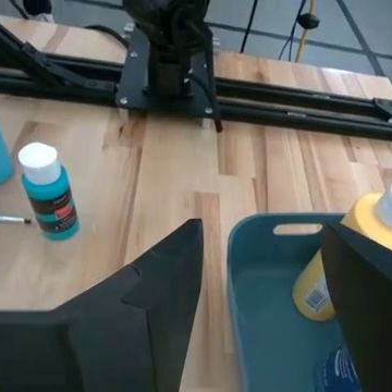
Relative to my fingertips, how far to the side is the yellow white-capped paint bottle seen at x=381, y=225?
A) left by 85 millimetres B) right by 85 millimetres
B
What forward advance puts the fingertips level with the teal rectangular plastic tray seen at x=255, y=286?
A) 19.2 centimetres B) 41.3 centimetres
A
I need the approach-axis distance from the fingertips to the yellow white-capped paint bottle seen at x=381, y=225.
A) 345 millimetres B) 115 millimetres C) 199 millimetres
B
